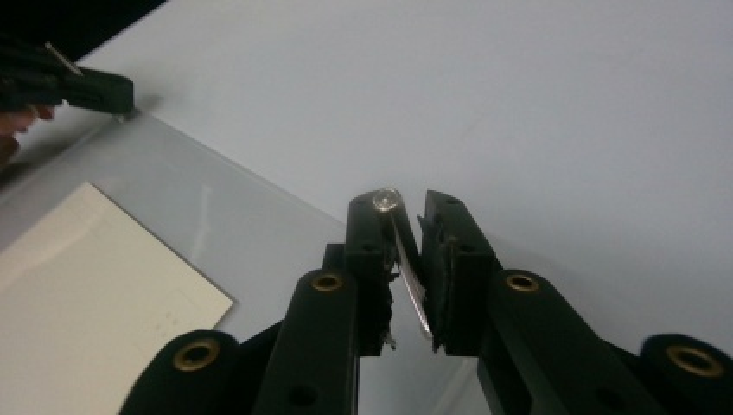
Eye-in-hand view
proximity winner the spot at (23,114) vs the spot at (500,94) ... the spot at (500,94)
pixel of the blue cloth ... no blue cloth visible
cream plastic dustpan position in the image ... cream plastic dustpan not visible
